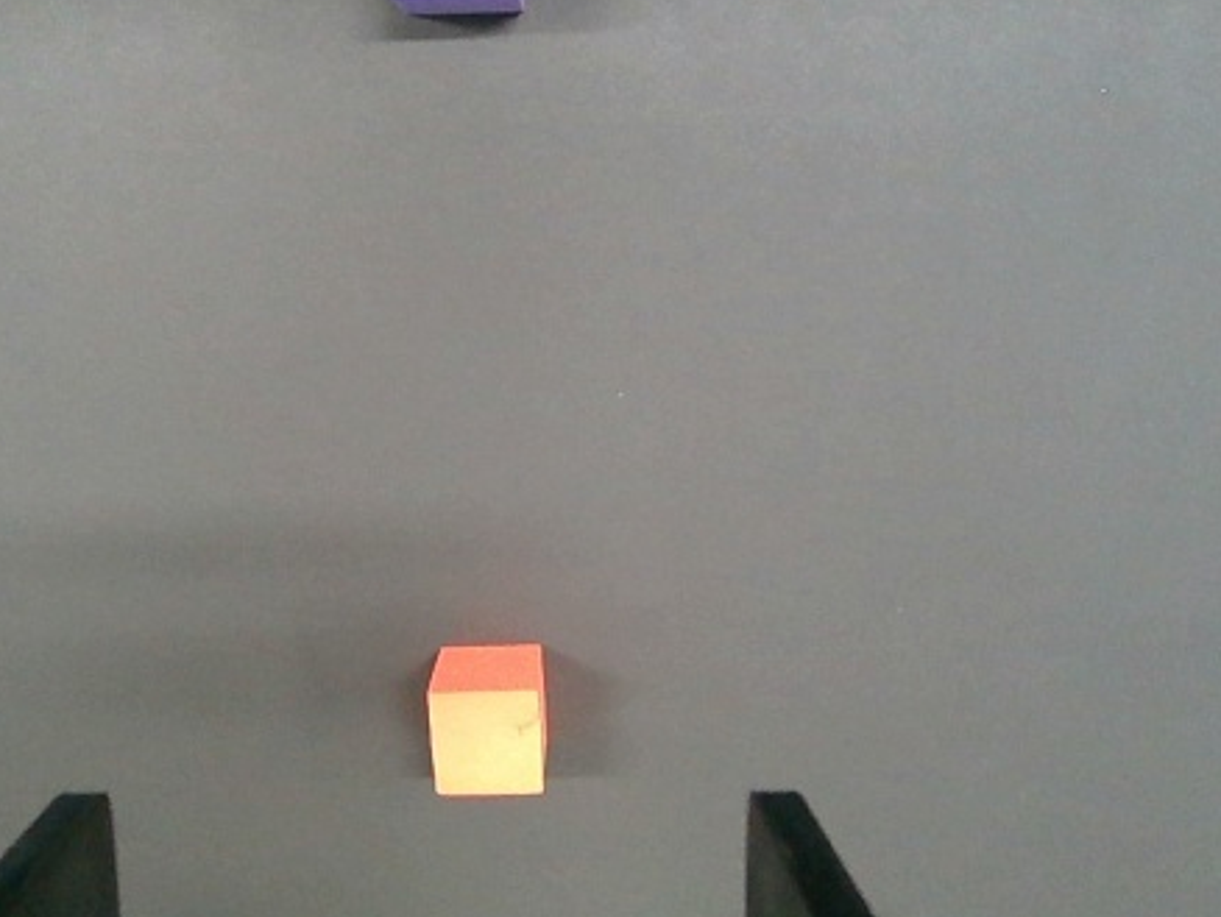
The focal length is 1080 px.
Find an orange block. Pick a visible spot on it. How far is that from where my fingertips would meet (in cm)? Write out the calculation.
Where the fingertips would meet: pixel (410, 842), depth ≈ 16.4 cm
Orange block: pixel (489, 689), depth ≈ 58.9 cm
Ahead = object depth − fingertip depth = 58.9 − 16.4 = 42.5 cm
Right of the fingertips ≈ 1.5 cm
Down from the fingertips ≈ 7.1 cm
Straight-line distance = √(ahead² + right² + down²) = √(42.5² + 1.5² + 7.1²) = 43.1 cm
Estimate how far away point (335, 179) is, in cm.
58.8
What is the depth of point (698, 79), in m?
0.560
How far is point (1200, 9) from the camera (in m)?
0.532
